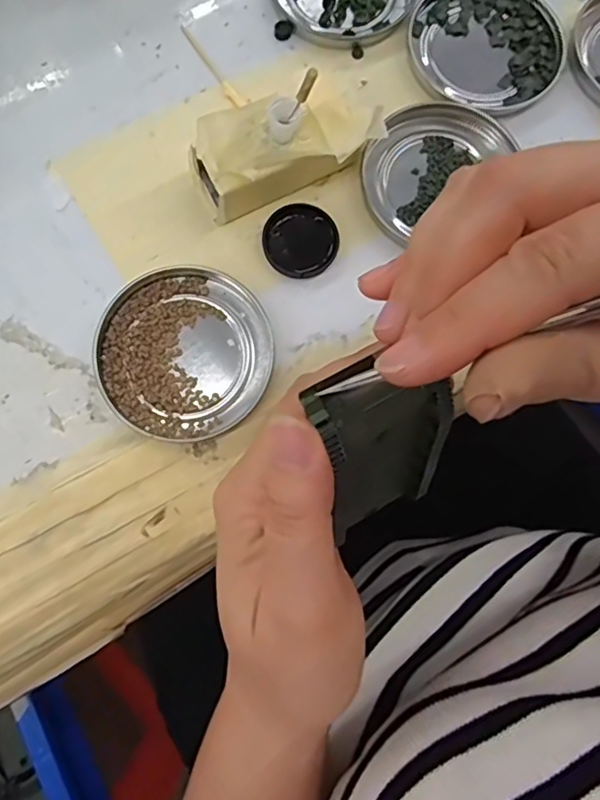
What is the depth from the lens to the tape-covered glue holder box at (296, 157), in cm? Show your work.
Edge pixels: (203, 190), (381, 109)
Physical size across the view ≈ 9.0 cm
Size in the image = √((381 − 203)² + (190 − 109)²) = 196 px
Focal length ≈ 600 px
Distance from the camera = focal length × physical size ÷ size in the image = 600 × 9.0 ÷ 196 = 27.6 cm
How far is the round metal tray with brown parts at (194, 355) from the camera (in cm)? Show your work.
Edge pixels: (93, 355), (274, 355)
Physical size across the view ≈ 8.3 cm
Size in the image = 274 − 93 = 181 px
Distance from the camera = focal length × physical size ÷ size in the image = 600 × 8.3 ÷ 181 = 27.5 cm
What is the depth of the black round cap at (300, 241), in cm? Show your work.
Edge pixels: (261, 241), (339, 241)
Physical size across the view ≈ 3.7 cm
Size in the image = 339 − 261 = 78 px
Distance from the camera = focal length × physical size ÷ size in the image = 600 × 3.7 ÷ 78 = 28.5 cm
